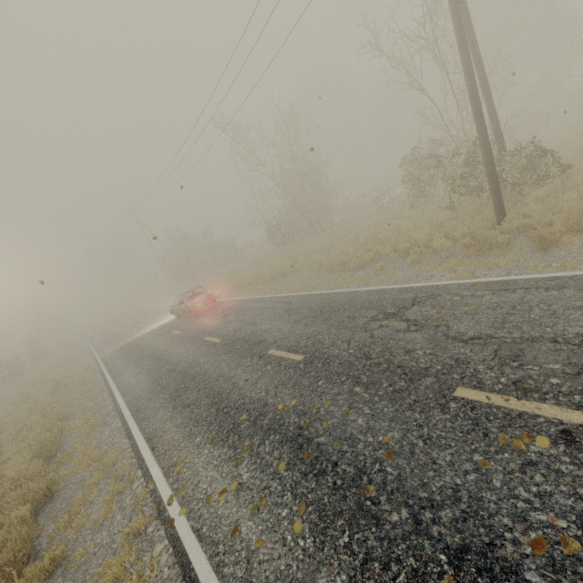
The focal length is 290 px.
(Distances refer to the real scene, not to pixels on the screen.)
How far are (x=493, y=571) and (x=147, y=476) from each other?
5932 millimetres

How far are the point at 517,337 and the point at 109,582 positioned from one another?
6.93m

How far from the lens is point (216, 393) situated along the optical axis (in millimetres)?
7406

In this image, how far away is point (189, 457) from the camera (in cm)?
566

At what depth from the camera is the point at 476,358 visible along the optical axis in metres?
4.51

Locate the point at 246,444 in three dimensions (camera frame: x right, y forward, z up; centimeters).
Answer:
(-80, 518, -273)

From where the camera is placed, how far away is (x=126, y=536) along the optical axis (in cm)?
479

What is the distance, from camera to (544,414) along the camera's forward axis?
10.8 feet

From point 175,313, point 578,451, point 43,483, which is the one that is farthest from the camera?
point 175,313

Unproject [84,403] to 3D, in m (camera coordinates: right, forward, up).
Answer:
(-8.99, 12.65, -4.84)

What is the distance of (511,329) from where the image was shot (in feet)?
15.6

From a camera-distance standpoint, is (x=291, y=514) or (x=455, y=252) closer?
(x=291, y=514)

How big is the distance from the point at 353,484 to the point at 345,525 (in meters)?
0.46

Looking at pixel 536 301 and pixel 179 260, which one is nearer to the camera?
pixel 536 301

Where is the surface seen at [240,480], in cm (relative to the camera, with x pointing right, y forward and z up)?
(-79, 454, -294)

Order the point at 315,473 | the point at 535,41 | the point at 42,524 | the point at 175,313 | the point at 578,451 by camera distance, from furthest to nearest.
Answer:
the point at 535,41 > the point at 175,313 > the point at 42,524 > the point at 315,473 > the point at 578,451

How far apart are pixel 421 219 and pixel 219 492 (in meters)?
13.9

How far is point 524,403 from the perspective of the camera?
3.53 m

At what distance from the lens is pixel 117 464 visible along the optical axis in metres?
7.00

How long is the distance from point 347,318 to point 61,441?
10501mm

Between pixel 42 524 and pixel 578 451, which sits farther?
pixel 42 524

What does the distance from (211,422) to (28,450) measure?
703cm

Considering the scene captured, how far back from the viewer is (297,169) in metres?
22.9
